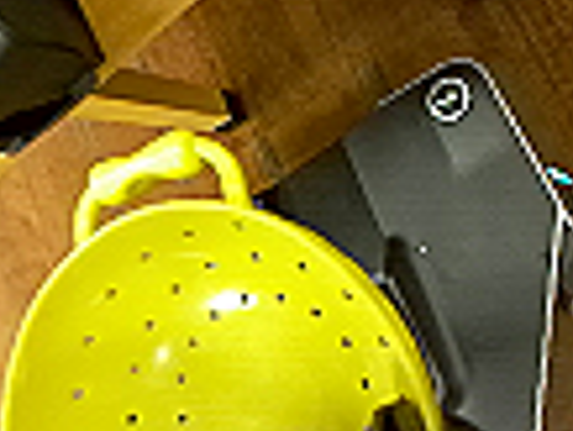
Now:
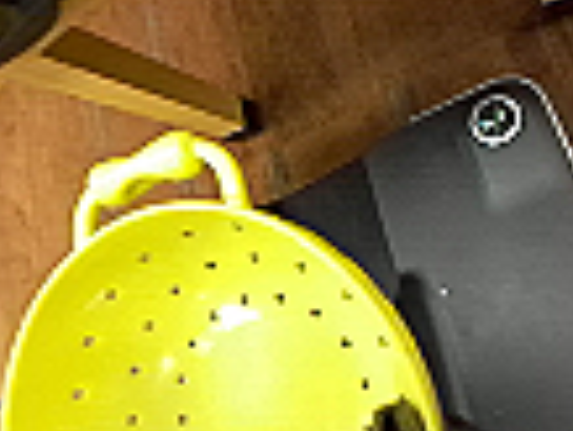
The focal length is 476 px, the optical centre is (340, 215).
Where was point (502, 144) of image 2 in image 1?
[456, 120]
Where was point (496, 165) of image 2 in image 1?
[455, 139]
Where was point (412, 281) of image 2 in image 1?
[397, 243]
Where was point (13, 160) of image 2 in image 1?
[13, 175]
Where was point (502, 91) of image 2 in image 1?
[448, 75]
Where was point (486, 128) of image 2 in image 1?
[442, 107]
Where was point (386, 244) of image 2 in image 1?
[371, 212]
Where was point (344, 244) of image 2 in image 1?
[336, 219]
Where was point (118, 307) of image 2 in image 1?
moved
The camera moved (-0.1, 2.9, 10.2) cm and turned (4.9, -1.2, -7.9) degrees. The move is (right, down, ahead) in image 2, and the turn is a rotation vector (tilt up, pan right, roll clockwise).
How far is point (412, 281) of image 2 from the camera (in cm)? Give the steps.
In image 1: (397, 243)
Lens distortion: small
Corrected for the turn = (397, 243) rotated by (-4.9, 1.2, 7.9) degrees = (400, 293)
Parallax in x = 400 - 412 = -12 px
Pixels from centre = 400 - 340 = 60 px
Depth = (focal length * move right - pixels from centre * move ahead) / parallax = (476 * (-0.1) - 60 * 10.2) / (-12) = (-47.6 - 612) / (-12) = -659.6 / (-12) = 55.0 cm
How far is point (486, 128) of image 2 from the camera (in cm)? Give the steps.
In image 1: (442, 107)
Lens distortion: small
Corrected for the turn = (442, 107) rotated by (-4.9, 1.2, 7.9) degrees = (462, 164)
Parallax in y = 164 - 128 = 36 px
Pixels from centre = 164 - 215 = -51 px
Depth = (focal length * move down - pixels from centre * move ahead) / parallax = (476 * 2.9 - (-51) * 10.2) / 36 = (1380.4 - (-520.2)) / 36 = 1900.6 / 36 = 52.8 cm
